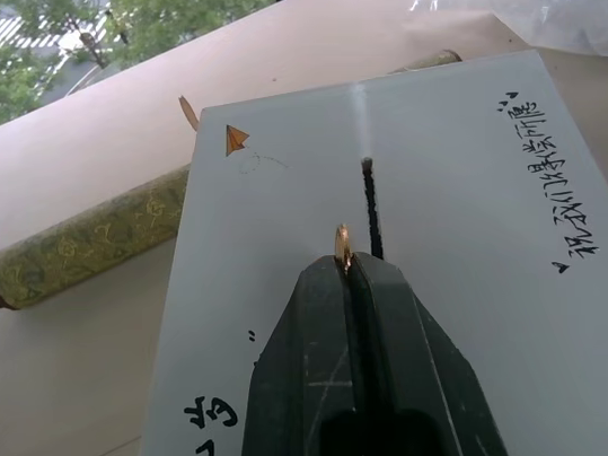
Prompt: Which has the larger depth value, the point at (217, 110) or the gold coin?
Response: The point at (217, 110) sits farther back.

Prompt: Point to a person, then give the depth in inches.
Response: I don't see the person anywhere in the frame.

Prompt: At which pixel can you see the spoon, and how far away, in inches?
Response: I can't spot any spoon.

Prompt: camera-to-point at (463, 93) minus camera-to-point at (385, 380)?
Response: Looks like 3.2 inches.

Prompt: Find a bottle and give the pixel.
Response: The camera can't see the bottle from here.

